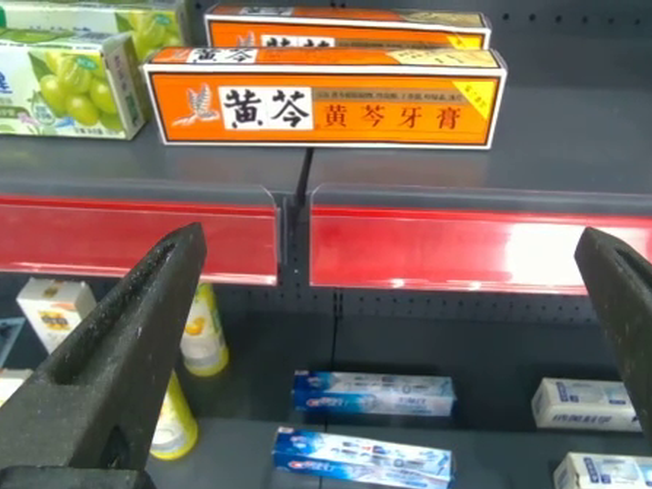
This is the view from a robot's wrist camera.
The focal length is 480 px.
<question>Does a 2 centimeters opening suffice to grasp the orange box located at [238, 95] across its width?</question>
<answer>no</answer>
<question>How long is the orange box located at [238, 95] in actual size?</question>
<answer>Tip to tip, the orange box located at [238, 95] measures about 18.9 centimeters.</answer>
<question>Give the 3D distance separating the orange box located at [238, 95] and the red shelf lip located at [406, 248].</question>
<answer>In the real scene, the orange box located at [238, 95] and the red shelf lip located at [406, 248] are separated by 12.3 centimeters, point to point.</answer>
